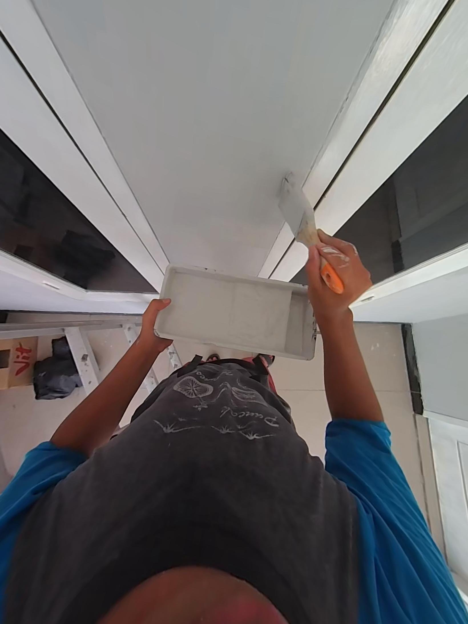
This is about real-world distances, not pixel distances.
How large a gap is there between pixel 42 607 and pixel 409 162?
100.61 inches

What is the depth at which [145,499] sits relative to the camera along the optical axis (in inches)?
7.39

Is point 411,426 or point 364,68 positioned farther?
point 411,426

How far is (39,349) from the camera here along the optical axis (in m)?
1.471

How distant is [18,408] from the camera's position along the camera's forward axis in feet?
4.982

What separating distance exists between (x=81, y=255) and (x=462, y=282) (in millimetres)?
2524

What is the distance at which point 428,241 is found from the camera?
63.93 inches

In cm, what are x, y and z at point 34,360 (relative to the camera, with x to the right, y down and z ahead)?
(-136.5, 33.0, 147.6)

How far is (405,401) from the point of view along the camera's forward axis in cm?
165.9

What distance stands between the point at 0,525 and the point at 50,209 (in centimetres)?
182.7

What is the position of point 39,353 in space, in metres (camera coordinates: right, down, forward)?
(-1.341, 0.285, 1.486)

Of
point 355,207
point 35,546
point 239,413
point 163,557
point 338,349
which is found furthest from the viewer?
point 355,207

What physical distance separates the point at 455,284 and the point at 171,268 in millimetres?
1811

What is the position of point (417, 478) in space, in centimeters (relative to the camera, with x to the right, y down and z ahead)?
(134.2, 121.7, 157.6)

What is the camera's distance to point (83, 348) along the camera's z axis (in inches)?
29.82

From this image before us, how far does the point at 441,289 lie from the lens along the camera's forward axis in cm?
143.2

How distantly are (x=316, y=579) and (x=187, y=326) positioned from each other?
377mm

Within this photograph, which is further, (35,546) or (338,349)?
(338,349)

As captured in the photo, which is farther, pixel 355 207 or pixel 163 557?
pixel 355 207

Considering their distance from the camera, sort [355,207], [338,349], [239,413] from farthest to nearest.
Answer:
[355,207], [338,349], [239,413]

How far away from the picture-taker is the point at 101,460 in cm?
23.4

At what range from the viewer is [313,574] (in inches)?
6.23

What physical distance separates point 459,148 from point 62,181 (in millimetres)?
2212
